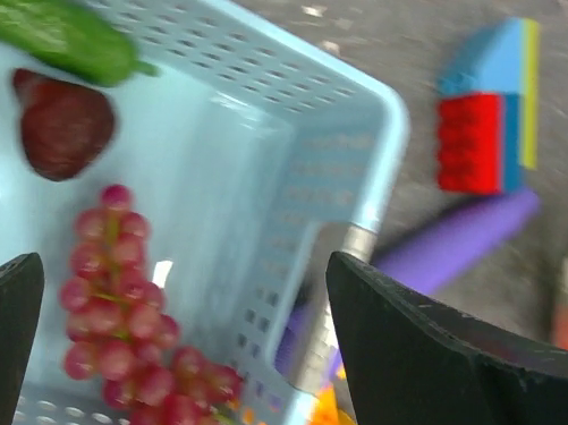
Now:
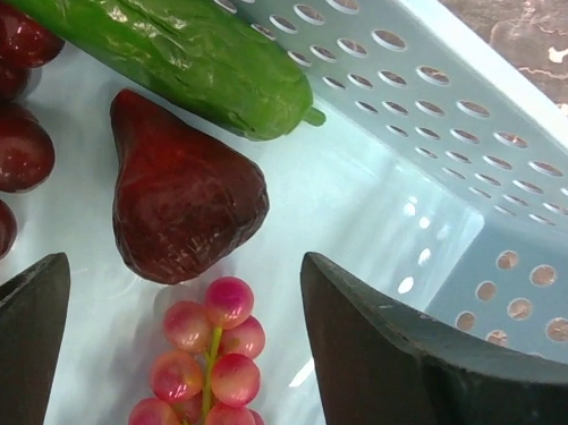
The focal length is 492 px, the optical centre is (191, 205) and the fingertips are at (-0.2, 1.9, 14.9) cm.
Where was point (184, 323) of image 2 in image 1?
[89, 222]
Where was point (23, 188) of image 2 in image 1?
out of view
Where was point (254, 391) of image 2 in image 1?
[142, 259]
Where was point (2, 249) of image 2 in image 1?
out of view
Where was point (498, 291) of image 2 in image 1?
[318, 165]
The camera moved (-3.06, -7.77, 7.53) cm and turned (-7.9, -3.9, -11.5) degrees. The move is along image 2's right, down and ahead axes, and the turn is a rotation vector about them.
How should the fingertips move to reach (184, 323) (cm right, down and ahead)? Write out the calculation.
Match in image 1: (89, 222)
Lens distortion: small
Without the rotation = (89, 222) rotated by (7.9, 3.9, 11.5) degrees = (128, 137)
Parallax in y = 137 − 323 = -186 px
Pixels from centre = 137 − 205 = -68 px
Depth = (focal length × move down − pixels from centre × move ahead) / parallax = (492 × (-7.77) − (-68) × 7.53) / (-186) = (-3822.84 − (-512.04)) / (-186) = -3310.8 / (-186) = 17.8 cm
Right of the camera = (x − centre x) × depth / focal length = (184 − 191) × 17.8 / 492 = -0.3 cm
Down from the camera = (y − centre y) × depth / focal length = (323 − 205) × 17.8 / 492 = 4.3 cm
From the fingertips = (right, down, depth) − fingertips = (-0.3, 4.3, 17.8) − (-0.2, 1.9, 14.9) = (-0.1, 2.4, 2.9) cm
Is that point where the fingertips would close? no
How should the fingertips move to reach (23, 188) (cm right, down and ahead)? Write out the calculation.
Match in image 1: out of view, so can't triangulate
Estimated depth ≈ 12.9 cm
Right of the camera = (x − centre x) × depth / focal length = (23 − 191) × 12.9 / 492 = -4.4 cm
Down from the camera = (y − centre y) × depth / focal length = (188 − 205) × 12.9 / 492 = -0.4 cm
From the fingertips = (right, down, depth) − fingertips = (-4.4, -0.4, 12.9) − (-0.2, 1.9, 14.9) = (-4.2, -2.3, -2.0) cm
Is that point where the fingertips would close? no
